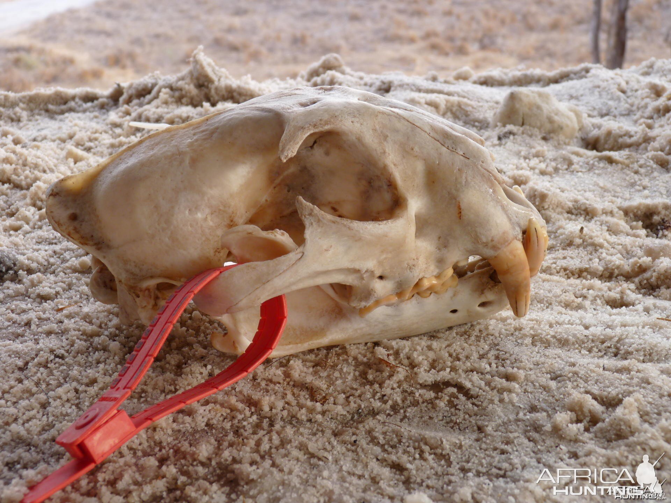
Depth comparison of the spot at pixel (28, 216) and the jaw bone: the farther is the spot at pixel (28, 216).
Of the animal skull at (309, 220) and the spot at pixel (584, 278), the one in front from the camera's view is the animal skull at (309, 220).
The spot at pixel (12, 298) has a depth from the camera of 15.0 inches.
The depth of the spot at pixel (449, 358) is 13.6 inches.
The distance separating the animal skull at (309, 220) and the jaw bone at (353, 327) is roughly 2.4 inches.
